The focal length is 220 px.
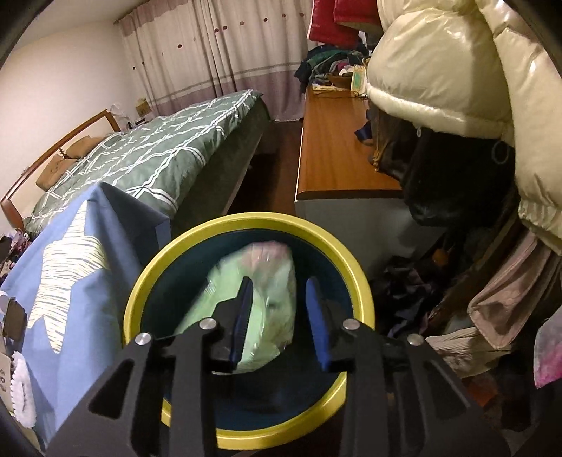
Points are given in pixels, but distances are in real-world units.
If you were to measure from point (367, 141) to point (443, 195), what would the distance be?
1.460 feet

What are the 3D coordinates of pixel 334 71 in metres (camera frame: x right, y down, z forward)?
(0.460, -1.305, 1.367)

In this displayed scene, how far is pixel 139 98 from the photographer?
2345mm

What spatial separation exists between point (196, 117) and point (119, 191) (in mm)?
1228

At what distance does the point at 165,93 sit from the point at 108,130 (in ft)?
3.210

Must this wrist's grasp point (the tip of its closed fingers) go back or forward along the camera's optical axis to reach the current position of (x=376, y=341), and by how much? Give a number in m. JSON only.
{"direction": "back", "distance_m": 0.064}

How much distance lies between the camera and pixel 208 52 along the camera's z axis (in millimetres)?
1949

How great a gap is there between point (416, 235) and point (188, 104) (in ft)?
10.273

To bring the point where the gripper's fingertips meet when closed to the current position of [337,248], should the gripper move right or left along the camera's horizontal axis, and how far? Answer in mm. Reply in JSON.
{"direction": "right", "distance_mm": 53}

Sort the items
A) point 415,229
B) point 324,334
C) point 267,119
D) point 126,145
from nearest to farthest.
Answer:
point 324,334
point 415,229
point 126,145
point 267,119

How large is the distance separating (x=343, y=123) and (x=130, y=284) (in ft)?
2.799

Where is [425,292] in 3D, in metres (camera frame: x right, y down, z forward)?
(0.385, 0.160, 0.451)

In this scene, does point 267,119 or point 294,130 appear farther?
point 294,130

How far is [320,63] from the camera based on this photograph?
1.426 meters

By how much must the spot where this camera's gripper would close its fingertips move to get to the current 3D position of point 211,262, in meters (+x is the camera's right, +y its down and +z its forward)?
(-0.082, 0.002, 0.124)

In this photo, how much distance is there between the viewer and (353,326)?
76 millimetres

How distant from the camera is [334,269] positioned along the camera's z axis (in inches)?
7.67

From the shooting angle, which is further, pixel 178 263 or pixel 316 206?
pixel 316 206

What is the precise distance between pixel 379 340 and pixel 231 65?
9.800 ft

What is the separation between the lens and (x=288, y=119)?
252.5cm

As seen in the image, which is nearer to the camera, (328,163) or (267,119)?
(328,163)

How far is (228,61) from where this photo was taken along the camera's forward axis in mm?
2041

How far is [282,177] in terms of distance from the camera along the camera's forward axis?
1690 millimetres

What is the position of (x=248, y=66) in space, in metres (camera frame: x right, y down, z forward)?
(-0.359, -2.038, 2.081)

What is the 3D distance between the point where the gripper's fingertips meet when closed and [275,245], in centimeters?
10.3

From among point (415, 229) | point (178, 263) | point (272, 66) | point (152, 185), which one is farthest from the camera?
point (272, 66)

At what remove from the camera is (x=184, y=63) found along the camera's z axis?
6.689 feet
